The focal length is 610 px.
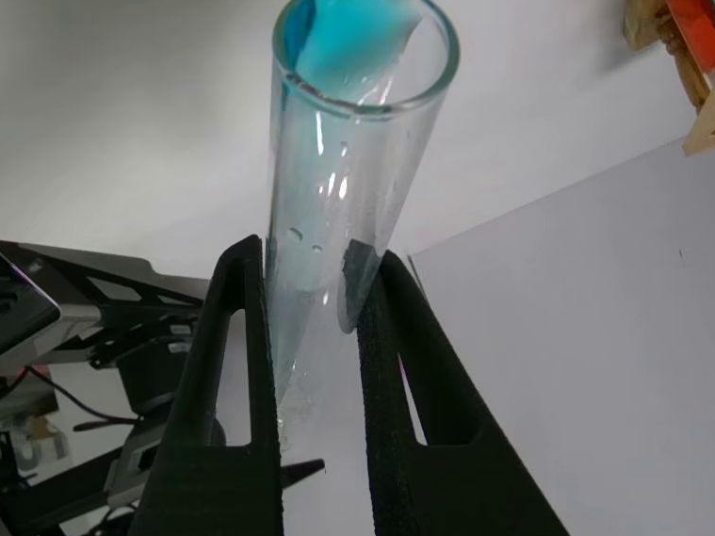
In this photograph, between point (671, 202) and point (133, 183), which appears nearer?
point (133, 183)

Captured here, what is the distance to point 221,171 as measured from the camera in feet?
1.190

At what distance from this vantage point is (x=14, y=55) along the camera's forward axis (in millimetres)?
205

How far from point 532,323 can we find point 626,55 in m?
0.412

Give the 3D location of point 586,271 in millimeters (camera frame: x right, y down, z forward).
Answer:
(268, 5, 779)

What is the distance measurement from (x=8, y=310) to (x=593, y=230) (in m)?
0.651

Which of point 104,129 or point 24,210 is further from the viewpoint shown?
point 24,210

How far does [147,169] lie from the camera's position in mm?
322

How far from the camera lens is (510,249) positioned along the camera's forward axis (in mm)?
809

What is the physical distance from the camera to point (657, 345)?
29.53 inches

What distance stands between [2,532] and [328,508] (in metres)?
0.434

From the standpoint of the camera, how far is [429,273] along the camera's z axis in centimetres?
84.1

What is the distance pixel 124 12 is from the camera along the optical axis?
0.210m

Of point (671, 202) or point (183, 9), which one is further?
point (671, 202)

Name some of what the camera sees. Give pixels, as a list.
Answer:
- tube [360, 133]

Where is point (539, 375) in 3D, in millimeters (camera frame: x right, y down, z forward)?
(218, 132, 789)

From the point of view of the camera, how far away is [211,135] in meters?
0.318

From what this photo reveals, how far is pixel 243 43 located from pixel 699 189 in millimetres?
647
